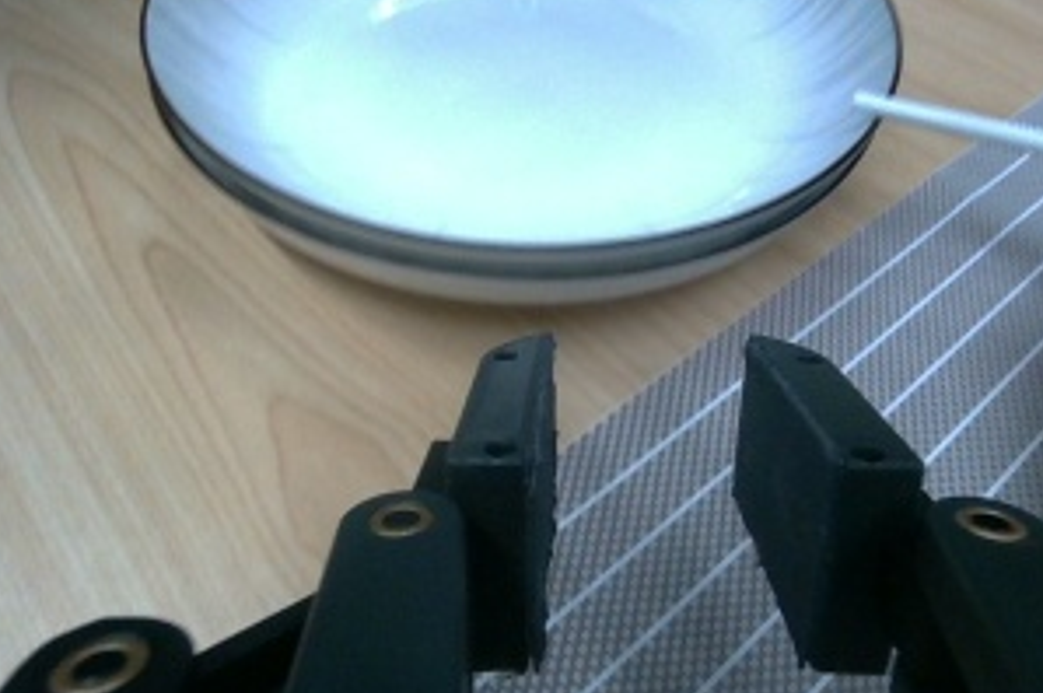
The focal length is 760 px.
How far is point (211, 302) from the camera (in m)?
0.173
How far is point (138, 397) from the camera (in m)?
0.157
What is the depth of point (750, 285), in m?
0.184
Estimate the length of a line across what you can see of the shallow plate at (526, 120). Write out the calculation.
Real size: about 14.4 cm
Edge pixels: (169, 124), (873, 124)
Size in the image = 873 - 169 = 704 px
